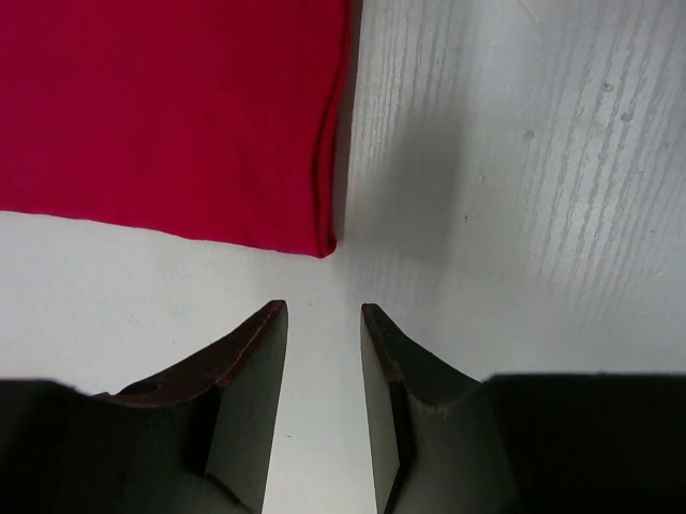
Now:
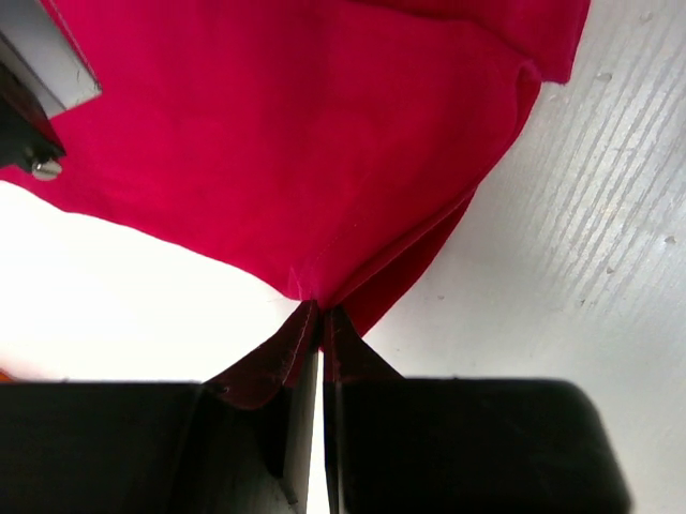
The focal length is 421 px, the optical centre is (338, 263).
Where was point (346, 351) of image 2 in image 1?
on the gripper
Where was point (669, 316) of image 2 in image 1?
[549, 216]
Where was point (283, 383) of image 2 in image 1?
on the gripper
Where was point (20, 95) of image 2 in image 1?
moved
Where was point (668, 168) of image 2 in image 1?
[506, 59]
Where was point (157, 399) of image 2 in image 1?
on the gripper
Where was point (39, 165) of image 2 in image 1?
moved
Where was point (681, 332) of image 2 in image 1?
[564, 231]
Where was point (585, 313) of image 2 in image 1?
[471, 229]
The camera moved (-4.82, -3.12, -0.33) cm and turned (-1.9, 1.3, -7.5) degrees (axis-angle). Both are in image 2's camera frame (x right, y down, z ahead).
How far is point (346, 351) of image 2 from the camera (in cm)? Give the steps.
In image 1: it moves with the camera, so can't triangulate
Depth ≈ 9.6 cm
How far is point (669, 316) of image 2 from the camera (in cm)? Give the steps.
In image 1: (549, 216)
Lens distortion: small
With the camera's turn undone = (549, 216) rotated by (1.9, -1.3, 7.5) degrees = (543, 230)
Shift in x = 543 − 669 = -126 px
Pixels from centre = 543 − 338 = 205 px
Depth = (focal length × move right − pixels from centre × move ahead) / shift = (421 × (-4.82) − 205 × (-0.33)) / (-126) = (-2029.22 − (-67.65)) / (-126) = -1961.57 / (-126) = 15.6 cm
